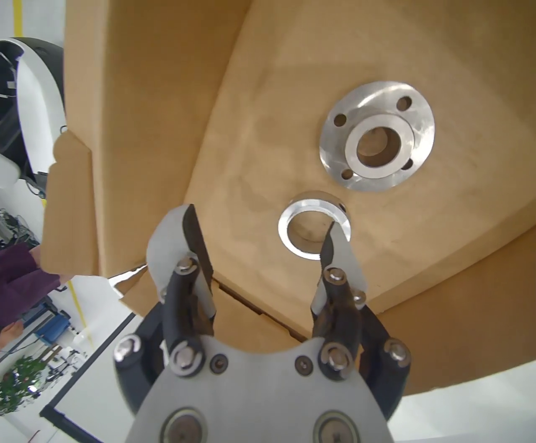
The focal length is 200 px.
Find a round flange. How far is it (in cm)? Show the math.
Position in the image: (395, 106)
Opposite edges: (320, 136), (434, 136)
Size in pixels = 434 - 320 = 114 px
Actual size: about 5.5 cm
Distance from the camera = focal length * actual size / size in pixels = 200 * 5.5 / 114 = 9.6 cm
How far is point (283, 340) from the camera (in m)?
0.218
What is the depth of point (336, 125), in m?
0.106
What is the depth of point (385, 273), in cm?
15.0
